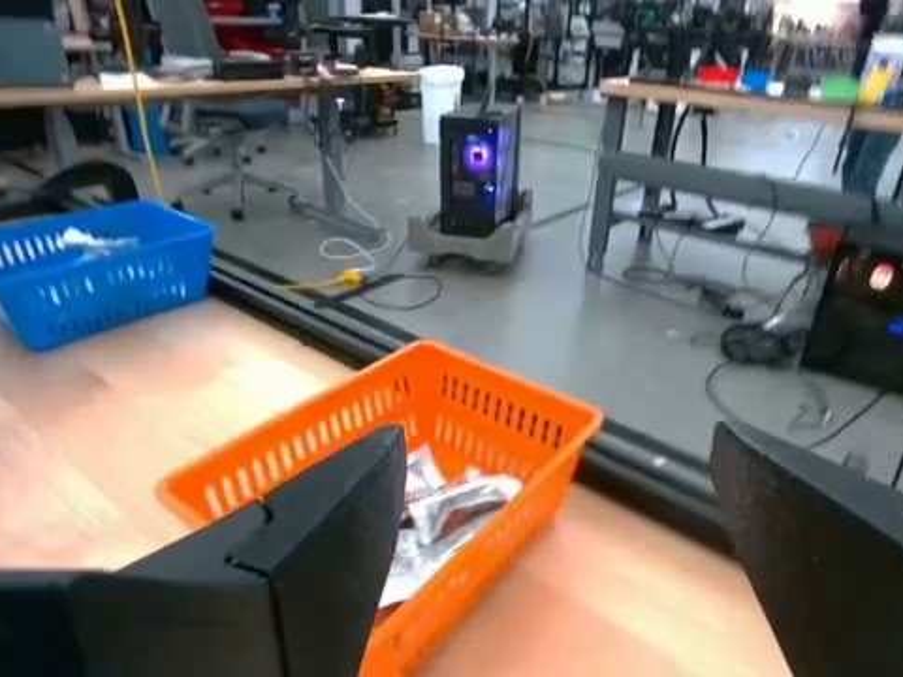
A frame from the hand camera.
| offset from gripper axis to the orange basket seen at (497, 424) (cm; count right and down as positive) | [-1, 9] |
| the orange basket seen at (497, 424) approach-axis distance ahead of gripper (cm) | 18 |
